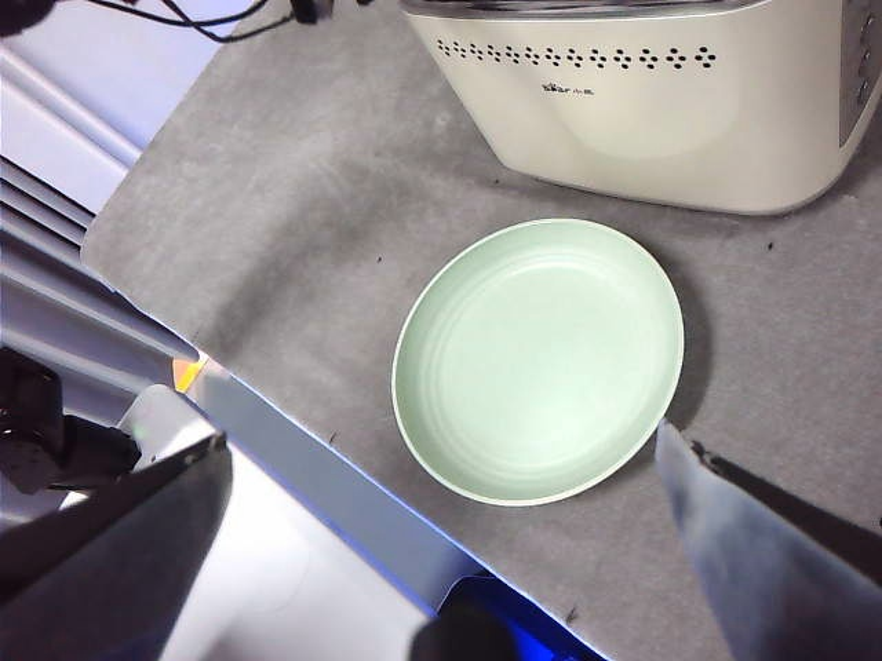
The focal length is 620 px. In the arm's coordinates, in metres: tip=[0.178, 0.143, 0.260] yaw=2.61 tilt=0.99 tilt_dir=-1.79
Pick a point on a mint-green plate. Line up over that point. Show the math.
Mint-green plate: at (540, 350)
Going straight down, the gripper lands at: (651, 607)
Gap right in the picture ≈ -0.044 m
Gap up in the picture ≈ 0.158 m
Picture right, in the arm's axes = (cos(yaw), sin(yaw)) = (cos(2.61), sin(2.61)) = (-0.862, 0.507)
Picture up, in the arm's axes = (-sin(yaw), cos(yaw)) = (-0.507, -0.862)
Move = gap right * picture right + gap up * picture up = -0.044 * (-0.862, 0.507) + 0.158 * (-0.507, -0.862) = (-0.042, -0.159) m
Target = tip + move = (0.178, 0.143) + (-0.042, -0.159) = (0.136, -0.016) m
Length of the move = sqrt((-0.042)^2 + (-0.159)^2) = 0.164 m
Lined up before moving (within 0.02 m)? 0.164 >= 0.02, so no
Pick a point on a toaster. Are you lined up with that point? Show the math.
Toaster: at (703, 103)
Going straight down, the gripper lands at: (651, 607)
Gap right in the picture ≈ 0.080 m
Gap up in the picture ≈ 0.208 m
Picture right, in the arm's axes = (cos(yaw), sin(yaw)) = (cos(2.61), sin(2.61)) = (-0.862, 0.507)
Picture up, in the arm's axes = (-sin(yaw), cos(yaw)) = (-0.507, -0.862)
Move = gap right * picture right + gap up * picture up = 0.080 * (-0.862, 0.507) + 0.208 * (-0.507, -0.862) = (-0.174, -0.139) m
Target = tip + move = (0.178, 0.143) + (-0.174, -0.139) = (0.004, 0.004) m
Length of the move = sqrt((-0.174)^2 + (-0.139)^2) = 0.223 m
Lined up (within 0.02 m)? 0.223 >= 0.02, so no
